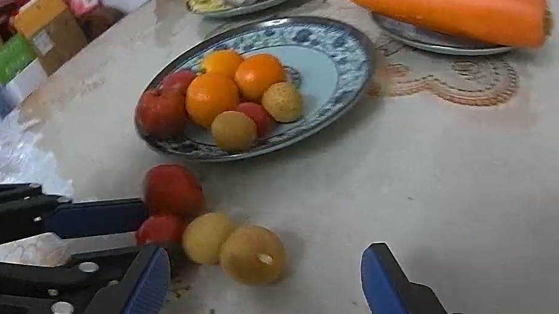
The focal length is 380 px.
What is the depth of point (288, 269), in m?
0.163
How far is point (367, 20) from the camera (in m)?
0.324
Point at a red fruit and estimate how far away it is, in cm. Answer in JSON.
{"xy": [173, 190], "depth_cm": 18.6}
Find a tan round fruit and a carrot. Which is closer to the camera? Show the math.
Tan round fruit: at (251, 256), depth ≈ 14.9 cm
Carrot: at (498, 12), depth ≈ 19.1 cm
Compare the depths: 14.9 < 19.1
Closer: tan round fruit
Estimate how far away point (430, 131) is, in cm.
20.1
